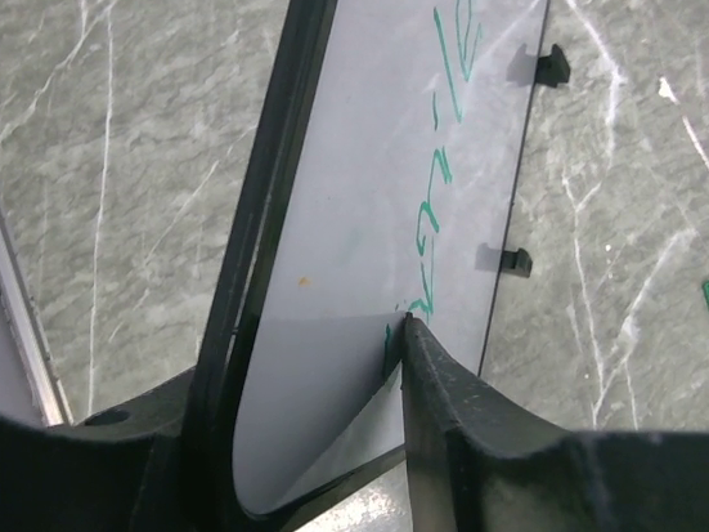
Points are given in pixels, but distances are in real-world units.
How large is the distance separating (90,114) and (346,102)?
1.147 feet

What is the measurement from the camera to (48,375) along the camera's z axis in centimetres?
35.8

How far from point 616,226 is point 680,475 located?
0.385m

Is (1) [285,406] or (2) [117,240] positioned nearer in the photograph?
(1) [285,406]

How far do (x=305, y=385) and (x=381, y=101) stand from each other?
0.230ft

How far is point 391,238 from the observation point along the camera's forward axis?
142mm

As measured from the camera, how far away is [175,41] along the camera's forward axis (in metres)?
0.391

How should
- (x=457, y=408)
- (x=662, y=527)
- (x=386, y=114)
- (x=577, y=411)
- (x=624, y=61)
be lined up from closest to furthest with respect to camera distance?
(x=662, y=527), (x=457, y=408), (x=386, y=114), (x=577, y=411), (x=624, y=61)

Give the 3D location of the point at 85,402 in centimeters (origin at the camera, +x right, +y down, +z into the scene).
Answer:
(-18.9, 9.6, 35.2)

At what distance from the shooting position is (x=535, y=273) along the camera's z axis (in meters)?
0.366

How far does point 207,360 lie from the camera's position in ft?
0.263

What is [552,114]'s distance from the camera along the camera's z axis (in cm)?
38.4

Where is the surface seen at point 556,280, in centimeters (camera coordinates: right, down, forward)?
(14.8, 1.0, 36.6)

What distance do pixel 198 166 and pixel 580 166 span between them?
28.8cm

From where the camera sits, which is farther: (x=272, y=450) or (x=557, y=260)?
(x=557, y=260)

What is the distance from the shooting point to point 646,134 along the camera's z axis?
38.2 centimetres

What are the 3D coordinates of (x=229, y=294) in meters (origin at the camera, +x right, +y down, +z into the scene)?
(-0.020, 0.005, 0.083)

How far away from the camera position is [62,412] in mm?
354

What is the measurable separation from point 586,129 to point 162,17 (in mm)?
340

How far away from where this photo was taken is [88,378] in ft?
1.164

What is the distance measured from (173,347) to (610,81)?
1.267 ft

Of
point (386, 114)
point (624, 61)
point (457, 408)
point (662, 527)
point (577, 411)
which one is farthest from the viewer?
point (624, 61)

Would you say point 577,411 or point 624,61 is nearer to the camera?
point 577,411
